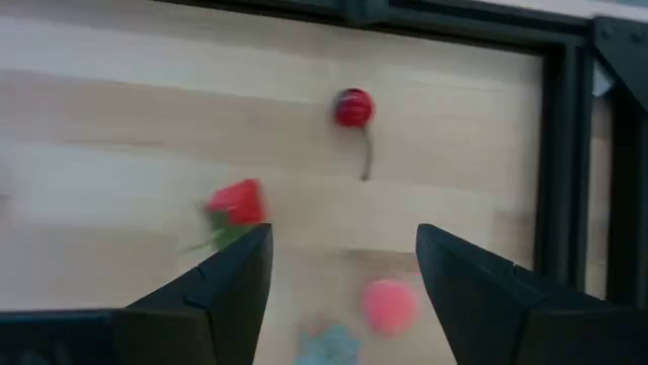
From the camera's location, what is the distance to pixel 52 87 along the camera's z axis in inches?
7.54

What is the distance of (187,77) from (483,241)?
21.3 cm

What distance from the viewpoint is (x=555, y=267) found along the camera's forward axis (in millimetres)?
200

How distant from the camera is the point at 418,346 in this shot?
0.207 m

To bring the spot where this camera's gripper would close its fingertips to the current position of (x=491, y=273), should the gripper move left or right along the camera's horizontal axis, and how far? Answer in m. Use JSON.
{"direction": "right", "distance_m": 0.026}

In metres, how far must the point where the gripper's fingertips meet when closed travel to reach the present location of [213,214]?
0.099

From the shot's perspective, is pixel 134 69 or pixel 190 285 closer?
pixel 190 285

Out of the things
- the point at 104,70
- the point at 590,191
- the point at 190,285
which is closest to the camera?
the point at 190,285

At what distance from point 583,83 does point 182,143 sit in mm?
252

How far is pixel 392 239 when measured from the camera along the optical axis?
20.8 cm

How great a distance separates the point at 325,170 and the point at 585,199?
16.1 centimetres

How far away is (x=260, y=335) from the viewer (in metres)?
0.198

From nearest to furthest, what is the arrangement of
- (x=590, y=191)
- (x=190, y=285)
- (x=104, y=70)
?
1. (x=190, y=285)
2. (x=104, y=70)
3. (x=590, y=191)

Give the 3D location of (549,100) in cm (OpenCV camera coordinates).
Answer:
(15.0, -5.4, 21.8)

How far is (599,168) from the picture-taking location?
223mm

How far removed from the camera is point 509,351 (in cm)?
6.5

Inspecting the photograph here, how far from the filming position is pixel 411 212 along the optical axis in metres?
0.210

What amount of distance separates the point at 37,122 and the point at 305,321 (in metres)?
0.196

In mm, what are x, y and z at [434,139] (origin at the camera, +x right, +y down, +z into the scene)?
(72, -28, 214)

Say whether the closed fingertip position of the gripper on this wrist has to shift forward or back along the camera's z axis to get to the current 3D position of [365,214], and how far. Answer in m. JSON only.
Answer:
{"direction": "forward", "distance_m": 0.098}

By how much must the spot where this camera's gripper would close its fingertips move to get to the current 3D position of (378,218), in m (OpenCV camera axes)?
(0.024, 0.004, 0.099)

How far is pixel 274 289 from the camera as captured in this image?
0.200 m

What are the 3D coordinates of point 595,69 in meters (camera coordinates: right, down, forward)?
(0.173, -0.072, 0.207)

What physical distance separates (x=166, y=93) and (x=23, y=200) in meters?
0.100

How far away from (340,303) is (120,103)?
0.178 meters

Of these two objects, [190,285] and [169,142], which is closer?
[190,285]

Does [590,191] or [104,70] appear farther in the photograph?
[590,191]
